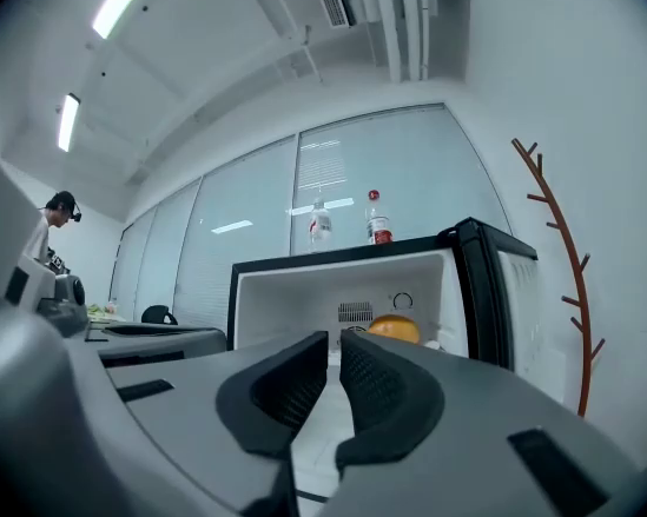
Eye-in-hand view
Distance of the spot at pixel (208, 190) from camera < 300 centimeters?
Yep
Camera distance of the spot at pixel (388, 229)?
41.9 centimeters
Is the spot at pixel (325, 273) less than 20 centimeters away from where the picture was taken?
Nope
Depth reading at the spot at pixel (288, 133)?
116.6 centimeters
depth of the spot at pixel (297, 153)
108.4 centimeters
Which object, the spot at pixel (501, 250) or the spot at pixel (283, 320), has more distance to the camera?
The spot at pixel (283, 320)
